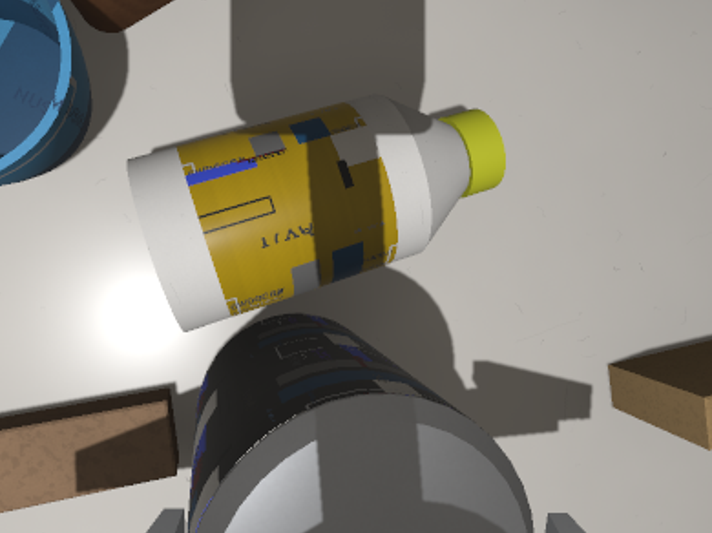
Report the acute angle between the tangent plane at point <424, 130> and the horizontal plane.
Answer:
Approx. 44 degrees.
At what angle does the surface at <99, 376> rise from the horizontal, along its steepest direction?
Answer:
Approx. 0 degrees.
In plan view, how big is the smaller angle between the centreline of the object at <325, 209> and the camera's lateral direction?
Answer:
Approx. 17 degrees.
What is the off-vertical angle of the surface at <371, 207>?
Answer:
Approx. 76 degrees.
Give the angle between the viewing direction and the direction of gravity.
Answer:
Approx. 16 degrees.
